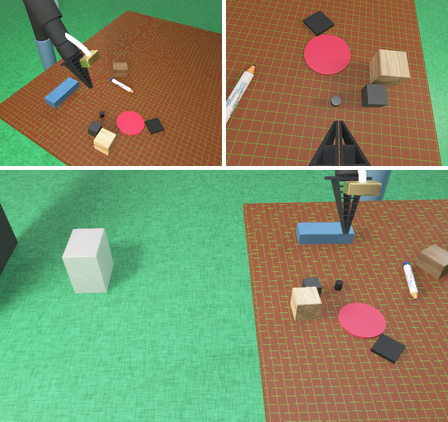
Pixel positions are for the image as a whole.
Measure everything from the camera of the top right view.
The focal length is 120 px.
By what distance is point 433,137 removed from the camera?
0.211 meters

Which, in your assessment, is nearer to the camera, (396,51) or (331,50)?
(396,51)

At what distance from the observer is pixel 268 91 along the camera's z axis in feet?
0.693

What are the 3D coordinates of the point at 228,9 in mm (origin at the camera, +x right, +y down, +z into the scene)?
(-244, -165, 262)

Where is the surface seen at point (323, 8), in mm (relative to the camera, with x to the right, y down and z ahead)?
(-33, -183, 289)

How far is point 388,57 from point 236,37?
0.994ft

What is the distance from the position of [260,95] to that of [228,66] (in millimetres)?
87

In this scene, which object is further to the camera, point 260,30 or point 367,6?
point 367,6

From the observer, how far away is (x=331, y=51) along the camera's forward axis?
0.246 meters

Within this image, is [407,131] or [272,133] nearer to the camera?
[272,133]

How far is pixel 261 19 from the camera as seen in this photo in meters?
0.262

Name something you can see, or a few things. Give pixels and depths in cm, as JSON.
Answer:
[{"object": "block", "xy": [374, 96], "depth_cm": 19.1}, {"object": "cube", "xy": [389, 68], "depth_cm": 19.2}, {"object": "marker", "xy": [238, 91], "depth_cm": 19.4}, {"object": "cap", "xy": [335, 101], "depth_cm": 19.8}, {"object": "tile", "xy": [318, 23], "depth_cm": 26.3}, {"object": "coaster", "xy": [327, 54], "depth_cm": 24.3}]

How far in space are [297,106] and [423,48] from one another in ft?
5.382

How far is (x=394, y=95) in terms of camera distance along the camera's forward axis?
23.1 centimetres

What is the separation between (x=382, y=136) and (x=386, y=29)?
0.243 meters

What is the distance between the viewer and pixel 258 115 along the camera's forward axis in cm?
19.7

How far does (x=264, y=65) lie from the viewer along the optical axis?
227 millimetres

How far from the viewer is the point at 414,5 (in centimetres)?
32.4
